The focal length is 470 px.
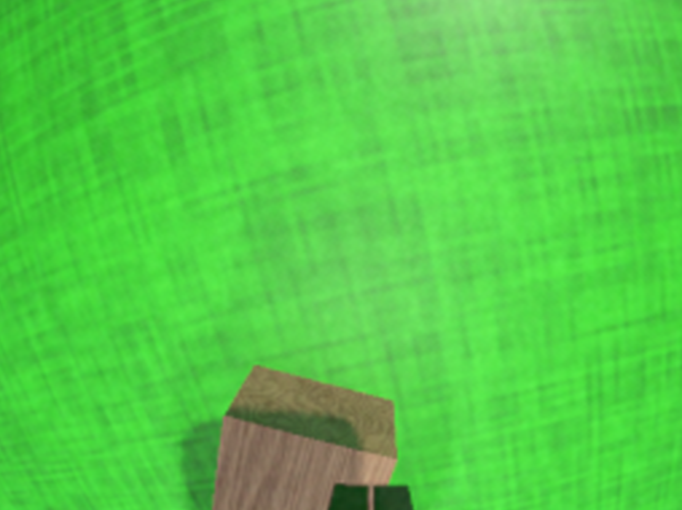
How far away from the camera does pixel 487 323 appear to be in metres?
0.156

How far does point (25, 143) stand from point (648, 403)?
0.895 feet

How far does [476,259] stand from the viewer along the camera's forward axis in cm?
15.2

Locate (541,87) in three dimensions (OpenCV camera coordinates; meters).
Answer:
(0.064, -0.058, 0.141)

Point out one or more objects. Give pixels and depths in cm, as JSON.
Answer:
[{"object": "block", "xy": [294, 457], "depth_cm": 12.8}]

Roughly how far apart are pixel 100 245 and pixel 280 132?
79 mm

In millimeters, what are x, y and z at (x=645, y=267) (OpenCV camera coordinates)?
(111, 0, 147)

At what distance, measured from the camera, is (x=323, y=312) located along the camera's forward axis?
0.160m

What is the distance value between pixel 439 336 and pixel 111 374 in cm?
13.0

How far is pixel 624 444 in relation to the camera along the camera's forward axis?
0.159 meters

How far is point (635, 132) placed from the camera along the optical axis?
140 millimetres

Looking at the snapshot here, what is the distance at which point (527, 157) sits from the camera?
14.5 cm

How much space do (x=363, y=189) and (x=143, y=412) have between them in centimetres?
12.3

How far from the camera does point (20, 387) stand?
0.176 meters

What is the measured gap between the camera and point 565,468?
16.3cm
